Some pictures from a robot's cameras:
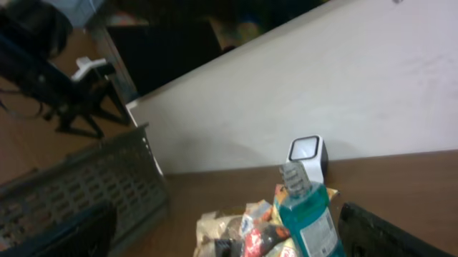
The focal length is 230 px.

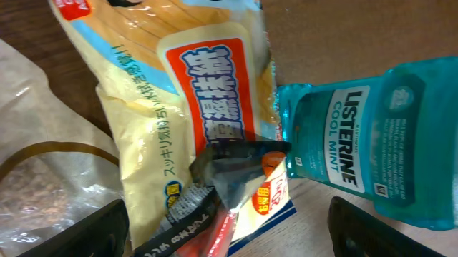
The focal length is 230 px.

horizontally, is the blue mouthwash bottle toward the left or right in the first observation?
right
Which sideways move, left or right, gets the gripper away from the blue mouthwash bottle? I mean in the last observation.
left
